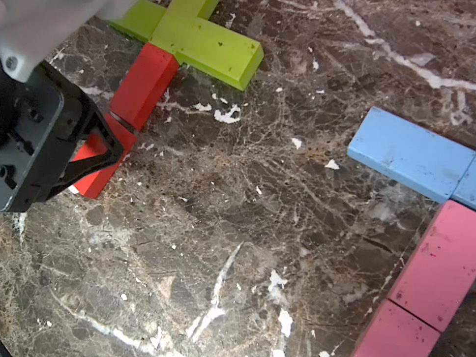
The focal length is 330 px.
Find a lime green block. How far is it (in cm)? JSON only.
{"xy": [140, 21], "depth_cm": 27.8}
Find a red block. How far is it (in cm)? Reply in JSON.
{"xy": [153, 70], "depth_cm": 26.3}
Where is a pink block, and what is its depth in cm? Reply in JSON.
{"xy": [451, 254], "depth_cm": 17.5}
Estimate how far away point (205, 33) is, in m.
0.253
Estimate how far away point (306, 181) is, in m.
0.222
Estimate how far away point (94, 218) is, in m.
0.272
